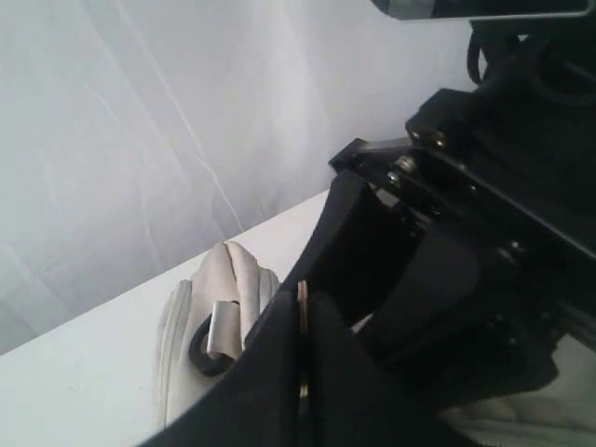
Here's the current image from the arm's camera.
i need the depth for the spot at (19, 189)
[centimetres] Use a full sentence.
The camera sees the spot at (19, 189) at a depth of 65.7 centimetres.
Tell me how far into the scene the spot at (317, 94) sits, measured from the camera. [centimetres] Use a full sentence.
The camera is separated from the spot at (317, 94) by 76.0 centimetres.
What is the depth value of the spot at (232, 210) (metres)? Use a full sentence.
The spot at (232, 210) has a depth from the camera of 0.788 metres.
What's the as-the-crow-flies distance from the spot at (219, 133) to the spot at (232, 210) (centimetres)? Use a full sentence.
The distance from the spot at (219, 133) to the spot at (232, 210) is 13.8 centimetres.
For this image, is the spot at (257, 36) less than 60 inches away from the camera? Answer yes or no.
Yes.
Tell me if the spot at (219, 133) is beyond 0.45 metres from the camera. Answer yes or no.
Yes.
